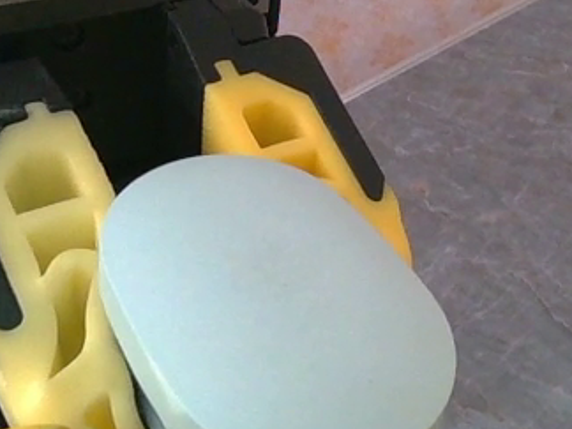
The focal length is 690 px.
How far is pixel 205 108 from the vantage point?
135 millimetres

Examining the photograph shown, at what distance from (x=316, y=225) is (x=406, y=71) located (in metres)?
0.67

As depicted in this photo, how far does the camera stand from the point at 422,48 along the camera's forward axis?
839 millimetres

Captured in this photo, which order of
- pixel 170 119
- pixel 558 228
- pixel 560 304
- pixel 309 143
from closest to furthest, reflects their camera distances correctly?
pixel 309 143
pixel 170 119
pixel 560 304
pixel 558 228

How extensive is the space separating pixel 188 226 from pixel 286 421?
33 millimetres

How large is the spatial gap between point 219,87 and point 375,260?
0.167 feet

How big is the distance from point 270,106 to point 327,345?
0.06 meters

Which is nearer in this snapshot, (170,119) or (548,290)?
(170,119)

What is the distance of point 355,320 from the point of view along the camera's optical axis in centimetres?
9.1

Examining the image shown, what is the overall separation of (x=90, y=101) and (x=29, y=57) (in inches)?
0.63

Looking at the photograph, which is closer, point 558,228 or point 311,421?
point 311,421

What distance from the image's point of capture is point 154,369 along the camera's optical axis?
3.39 inches

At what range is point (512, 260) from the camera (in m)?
0.52

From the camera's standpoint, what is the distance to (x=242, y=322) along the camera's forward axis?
0.09 meters

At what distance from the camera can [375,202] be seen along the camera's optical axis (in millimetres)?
133

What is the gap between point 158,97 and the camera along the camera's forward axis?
0.499 ft

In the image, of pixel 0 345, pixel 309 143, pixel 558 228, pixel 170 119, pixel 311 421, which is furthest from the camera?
pixel 558 228

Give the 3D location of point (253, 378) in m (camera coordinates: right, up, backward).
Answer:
(-0.004, -0.020, -0.085)

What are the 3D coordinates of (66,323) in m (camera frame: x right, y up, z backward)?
(-0.032, -0.016, -0.105)

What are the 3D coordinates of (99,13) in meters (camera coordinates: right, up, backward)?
(-0.036, 0.039, -0.135)

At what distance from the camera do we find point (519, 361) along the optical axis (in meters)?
0.46

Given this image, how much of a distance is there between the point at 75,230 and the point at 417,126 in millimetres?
588

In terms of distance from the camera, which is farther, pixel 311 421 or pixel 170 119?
pixel 170 119
